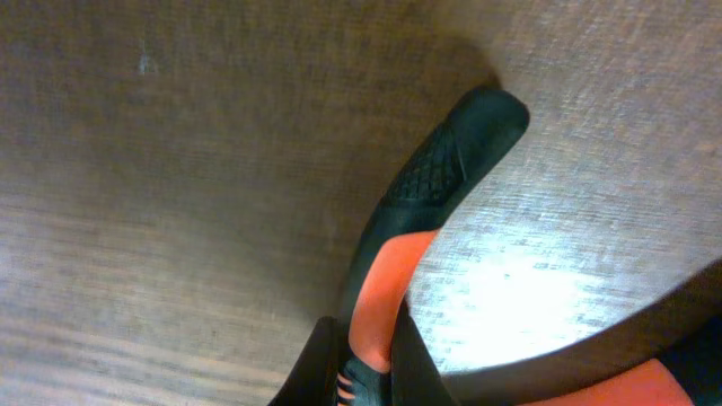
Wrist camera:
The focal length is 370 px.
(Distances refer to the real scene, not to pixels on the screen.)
Q1. Please determine how far apart the point at (x=113, y=146) and the point at (x=421, y=326) are. No need to be exact. Don't use digits.
A1. nine centimetres

Q2. Distance of the point at (x=344, y=213) from camera < 16 centimetres?
A2. yes

Q3. Say the depth of the point at (x=393, y=18). No need to be exact. Don't use digits.
A3. seven centimetres

Q4. What distance separates the point at (x=480, y=248) from the camera? No need to be exact. Don't use digits.
A4. nine centimetres

Q5. What is the direct line distance between the point at (x=393, y=18) and the point at (x=697, y=369)? No need to be exact. Don't use digits.
A5. eleven centimetres

Q6. What distance separates the point at (x=421, y=326) from the camera? No need to be exact. Don't use digits.
A6. ten centimetres

